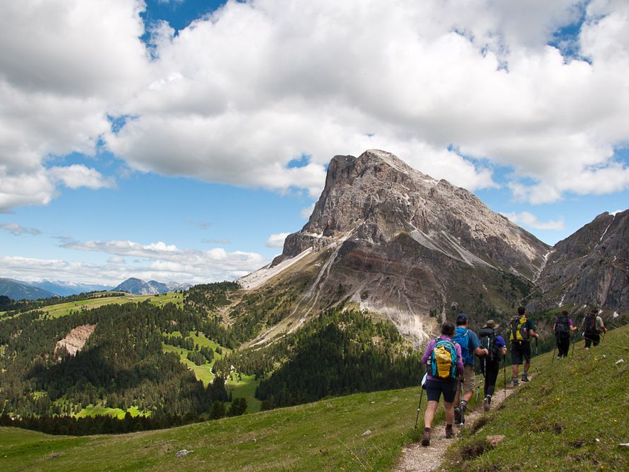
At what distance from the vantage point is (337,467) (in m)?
16.5

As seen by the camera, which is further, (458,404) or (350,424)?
(350,424)

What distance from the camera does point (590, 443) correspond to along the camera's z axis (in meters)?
10.6

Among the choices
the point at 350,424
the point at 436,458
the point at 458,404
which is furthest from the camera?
the point at 350,424

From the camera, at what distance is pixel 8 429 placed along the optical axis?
72.7 m

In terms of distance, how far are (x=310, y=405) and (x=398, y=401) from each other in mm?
12070

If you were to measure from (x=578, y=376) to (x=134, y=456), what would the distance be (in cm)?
3700

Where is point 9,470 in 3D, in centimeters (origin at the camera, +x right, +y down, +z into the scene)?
(-3199, 2464, 3970)

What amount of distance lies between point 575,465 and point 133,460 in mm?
36301

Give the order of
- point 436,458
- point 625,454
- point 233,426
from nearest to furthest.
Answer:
point 625,454 < point 436,458 < point 233,426

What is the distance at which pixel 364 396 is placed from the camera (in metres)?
45.7

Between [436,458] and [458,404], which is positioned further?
[458,404]

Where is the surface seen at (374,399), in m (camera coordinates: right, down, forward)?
(6.61, 18.21, 42.74)

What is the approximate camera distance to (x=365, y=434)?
84.1 feet

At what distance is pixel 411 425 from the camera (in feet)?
68.7

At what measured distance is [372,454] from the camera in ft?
53.6

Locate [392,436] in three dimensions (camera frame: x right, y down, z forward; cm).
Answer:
(380, 976, 1877)

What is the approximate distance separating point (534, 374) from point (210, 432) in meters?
30.4

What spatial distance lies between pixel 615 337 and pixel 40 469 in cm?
5258

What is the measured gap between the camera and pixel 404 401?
36.7 m

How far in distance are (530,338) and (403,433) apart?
431 inches

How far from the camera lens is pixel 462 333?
17706 millimetres

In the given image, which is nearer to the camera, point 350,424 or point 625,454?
point 625,454
